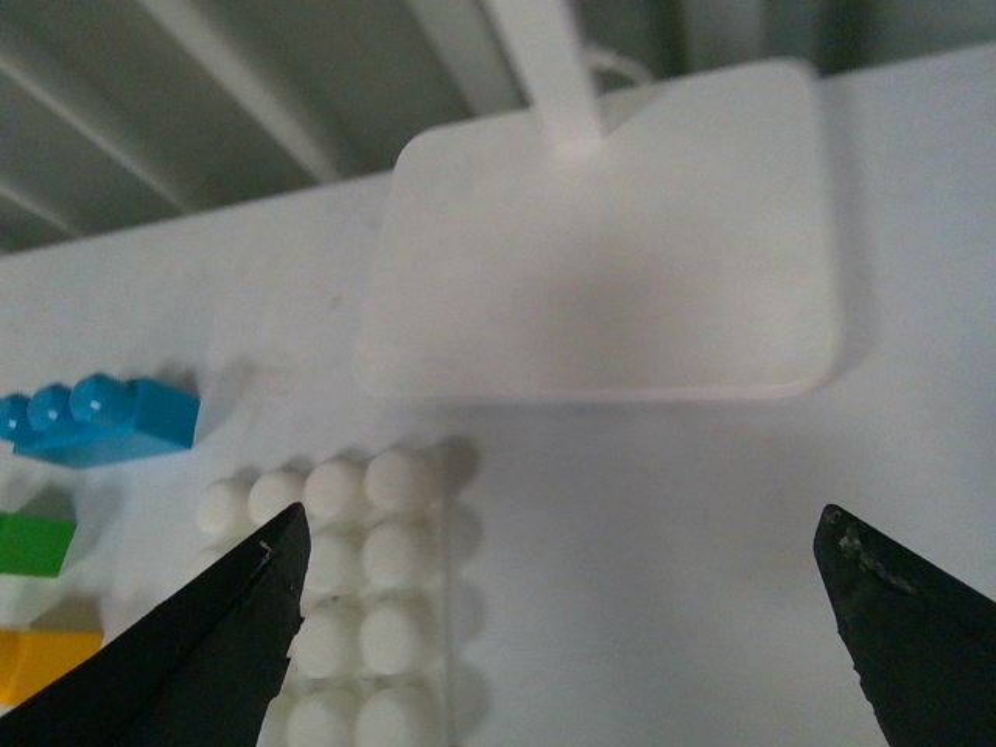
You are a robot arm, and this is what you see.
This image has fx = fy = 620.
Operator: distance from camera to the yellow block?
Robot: 11.8 inches.
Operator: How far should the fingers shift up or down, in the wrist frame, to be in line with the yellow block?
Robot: Down: 7.8 inches.
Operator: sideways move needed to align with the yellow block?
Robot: Left: 9.2 inches.
